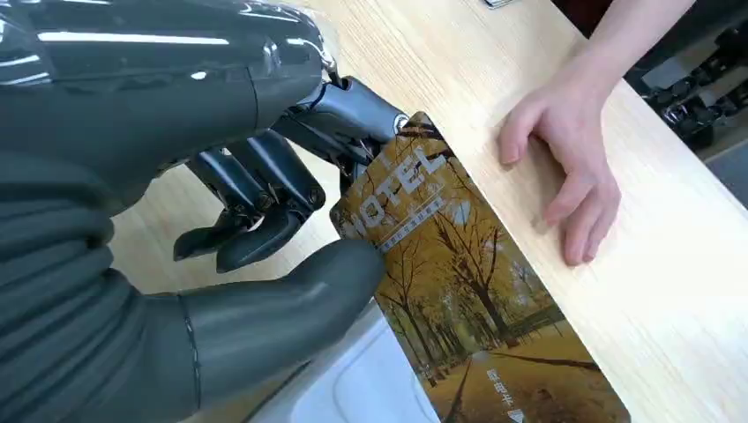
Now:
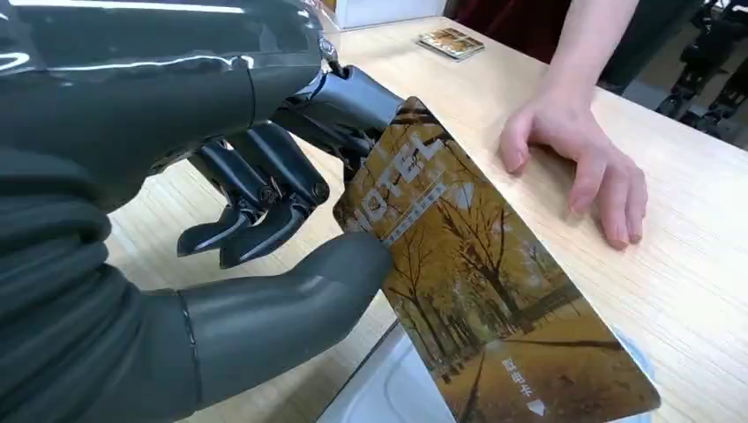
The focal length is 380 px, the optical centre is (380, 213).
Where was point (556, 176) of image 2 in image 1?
[542, 175]
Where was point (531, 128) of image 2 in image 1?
[537, 123]
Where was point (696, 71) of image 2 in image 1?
[725, 58]
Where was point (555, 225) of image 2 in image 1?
[523, 229]
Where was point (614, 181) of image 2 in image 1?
[591, 205]
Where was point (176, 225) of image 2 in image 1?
hidden
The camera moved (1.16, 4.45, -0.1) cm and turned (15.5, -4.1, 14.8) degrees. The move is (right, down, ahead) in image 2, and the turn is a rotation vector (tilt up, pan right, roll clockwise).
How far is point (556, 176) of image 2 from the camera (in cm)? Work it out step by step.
Match in image 1: (542, 175)
Lens distortion: small
Corrected for the turn = (542, 175) rotated by (-15.5, 4.1, -14.8) degrees = (572, 233)
Disparity in y = 233 - 176 = 57 px
Pixels from centre = 233 - 213 = 20 px
Depth = (focal length · move down - pixels from centre · move ahead) / disparity = (380 · 4.45 - 20 · (-0.1)) / 57 = (1691 - (-2)) / 57 = 1693 / 57 = 29.7 cm
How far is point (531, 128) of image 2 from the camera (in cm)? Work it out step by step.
Match in image 1: (537, 123)
Lens distortion: small
Corrected for the turn = (537, 123) rotated by (-15.5, 4.1, -14.8) degrees = (547, 185)
Disparity in y = 185 - 128 = 57 px
Pixels from centre = 185 - 213 = -28 px
Depth = (focal length · move down - pixels from centre · move ahead) / disparity = (380 · 4.45 - (-28) · (-0.1)) / 57 = (1691 - 2.8) / 57 = 1688.2 / 57 = 29.6 cm
